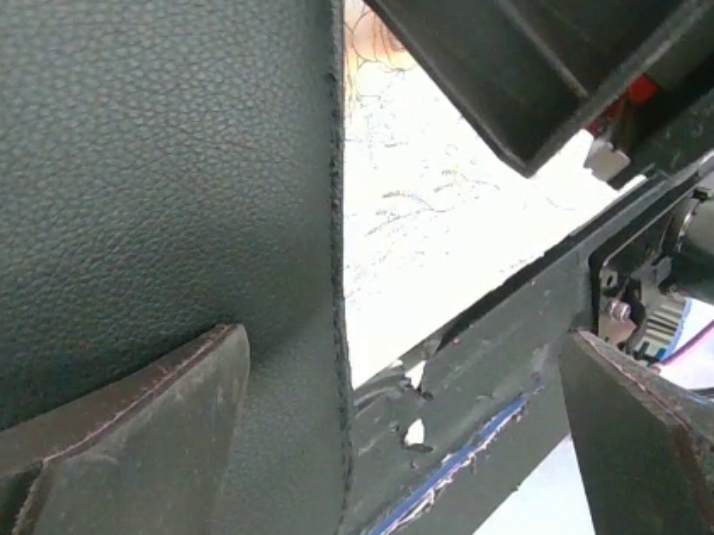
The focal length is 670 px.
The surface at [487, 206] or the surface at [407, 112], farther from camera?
surface at [487, 206]
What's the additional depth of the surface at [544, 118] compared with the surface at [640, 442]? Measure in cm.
3
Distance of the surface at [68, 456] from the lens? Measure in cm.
8
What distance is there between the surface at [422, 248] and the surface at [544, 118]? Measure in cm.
11
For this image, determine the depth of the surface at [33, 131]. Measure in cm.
11
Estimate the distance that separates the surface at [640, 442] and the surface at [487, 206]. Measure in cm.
16
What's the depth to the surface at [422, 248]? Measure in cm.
23
